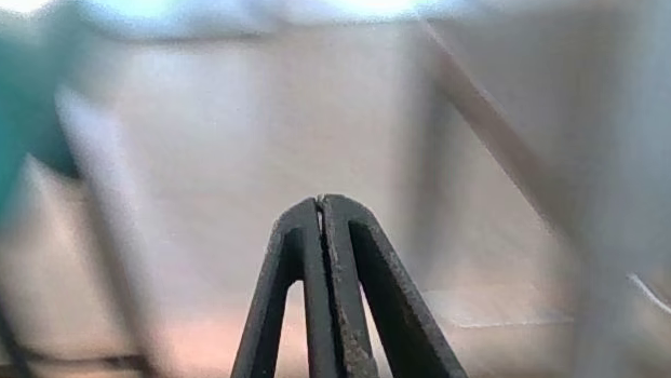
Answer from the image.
more distant of the surface at (x=665, y=375) / the surface at (x=656, y=198) = The surface at (x=665, y=375)
lens-to-surface at (x=657, y=271) distance = 0.387 meters
the surface at (x=639, y=293) z distance from camera = 0.396 meters
real distance the surface at (x=656, y=198) to the surface at (x=665, y=375) = 0.843 meters
the surface at (x=657, y=271)–the surface at (x=639, y=293) distance = 0.017 meters
